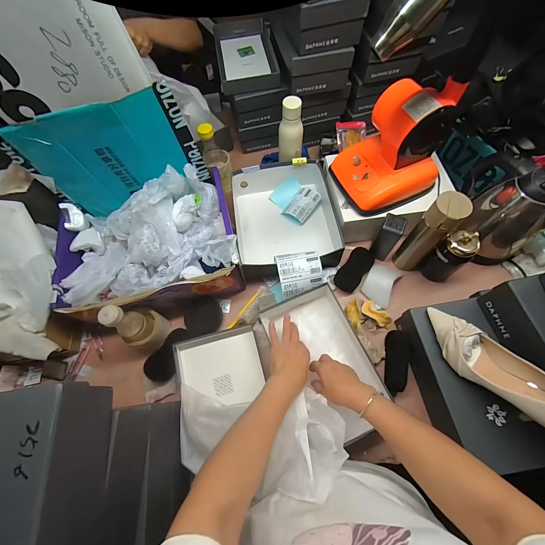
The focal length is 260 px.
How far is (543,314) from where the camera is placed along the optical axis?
0.45 metres

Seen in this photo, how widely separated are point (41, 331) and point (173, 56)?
3.584ft

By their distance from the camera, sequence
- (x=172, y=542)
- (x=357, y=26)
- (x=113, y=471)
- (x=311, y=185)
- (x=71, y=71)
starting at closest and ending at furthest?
(x=172, y=542) → (x=113, y=471) → (x=71, y=71) → (x=357, y=26) → (x=311, y=185)

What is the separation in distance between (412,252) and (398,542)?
0.55 metres

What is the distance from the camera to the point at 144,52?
2.391ft

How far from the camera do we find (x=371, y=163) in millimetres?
616

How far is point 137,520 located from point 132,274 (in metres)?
0.43

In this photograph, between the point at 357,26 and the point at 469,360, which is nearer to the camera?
the point at 469,360

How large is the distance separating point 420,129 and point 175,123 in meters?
0.50

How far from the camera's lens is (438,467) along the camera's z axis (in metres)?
0.33

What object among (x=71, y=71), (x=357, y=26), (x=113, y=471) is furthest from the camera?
(x=357, y=26)

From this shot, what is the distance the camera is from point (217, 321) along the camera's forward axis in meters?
0.66

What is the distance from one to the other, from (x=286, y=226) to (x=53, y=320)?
2.023 feet

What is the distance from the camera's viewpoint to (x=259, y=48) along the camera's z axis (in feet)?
2.68

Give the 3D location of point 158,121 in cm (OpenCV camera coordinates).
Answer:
(-23.6, -31.2, 54.4)

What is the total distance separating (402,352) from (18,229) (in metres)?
0.89

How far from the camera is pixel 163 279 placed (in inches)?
23.18

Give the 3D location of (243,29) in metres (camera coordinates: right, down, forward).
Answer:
(-0.094, -0.774, 0.839)

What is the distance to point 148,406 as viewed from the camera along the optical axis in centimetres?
42.3

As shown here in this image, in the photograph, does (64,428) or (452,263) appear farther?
(452,263)

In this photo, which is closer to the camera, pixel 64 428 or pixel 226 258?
pixel 64 428

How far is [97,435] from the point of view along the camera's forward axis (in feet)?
1.00

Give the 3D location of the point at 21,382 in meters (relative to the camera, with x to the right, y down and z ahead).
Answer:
(-0.604, 0.264, 0.635)
